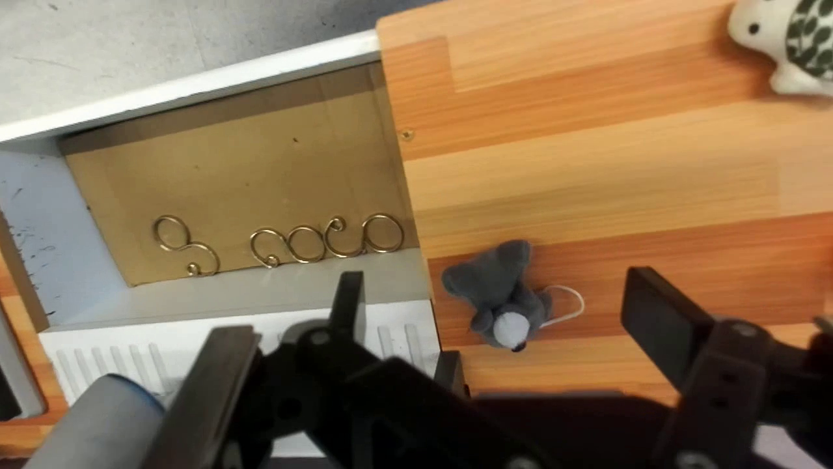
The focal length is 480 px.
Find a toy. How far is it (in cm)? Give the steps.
Location: (492, 293)
Edges: (487, 250), (537, 330)
Span in pixels = sqrt((537 - 487)**2 + (330 - 250)**2) = 94 px
Actual span ~ 5.6 cm
Distance from the camera = focal length * actual span / span in pixels = 480 * 5.6 / 94 = 28.6 cm
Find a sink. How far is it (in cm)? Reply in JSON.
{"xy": [176, 339], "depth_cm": 35.3}
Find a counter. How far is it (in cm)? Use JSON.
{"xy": [586, 176], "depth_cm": 25.6}
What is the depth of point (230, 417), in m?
0.09
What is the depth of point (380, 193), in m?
0.39
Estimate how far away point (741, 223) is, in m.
0.25
